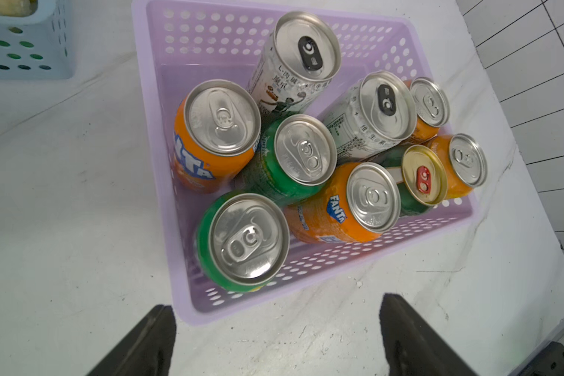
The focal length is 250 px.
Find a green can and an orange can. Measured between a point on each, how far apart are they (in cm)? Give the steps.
Green can: at (289, 169), depth ≈ 18.6 cm
Orange can: at (217, 125), depth ≈ 17.3 cm
Offset in the image plane ≈ 5.8 cm
Depth offset = 18.6 - 17.3 = 1.3 cm
Total distance = √(offset in the image plane² + depth offset²) = √(5.8² + 1.3²) = 5.9 cm
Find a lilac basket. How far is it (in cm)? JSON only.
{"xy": [199, 38], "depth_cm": 26.6}
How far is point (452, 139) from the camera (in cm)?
25.9
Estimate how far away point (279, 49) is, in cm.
17.8
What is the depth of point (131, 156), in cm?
25.3
